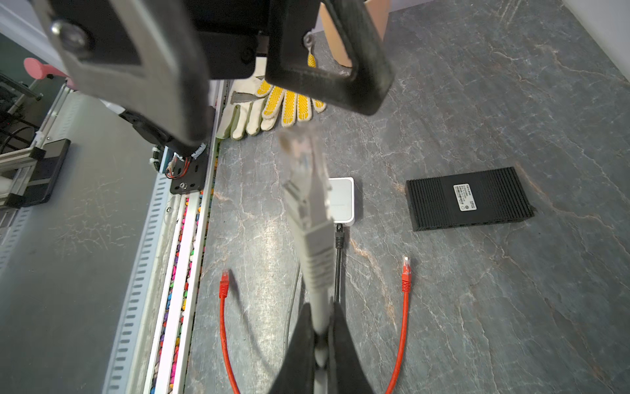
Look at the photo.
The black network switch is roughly 2.7 inches across.
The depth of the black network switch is 11.9 inches.
